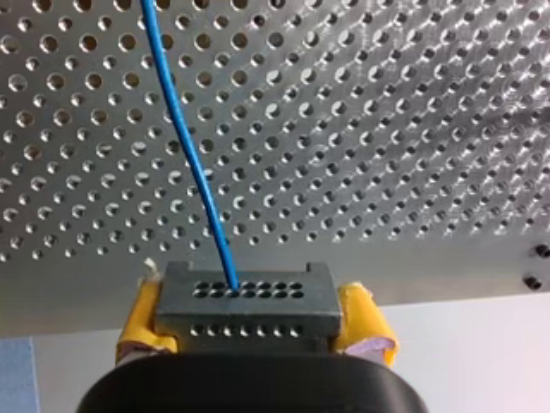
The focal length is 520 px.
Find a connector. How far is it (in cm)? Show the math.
Location: (243, 298)
Edges: (157, 306), (337, 309)
Size in pixels = sqrt((337 - 157)^2 + (309 - 306)^2) = 180 px
Physical size: about 4.1 cm
Depth = focal length * physical size / size in pixels = 520 * 4.1 / 180 = 11.8 cm
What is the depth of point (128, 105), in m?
0.29
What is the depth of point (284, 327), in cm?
11.8
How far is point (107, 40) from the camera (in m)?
0.28
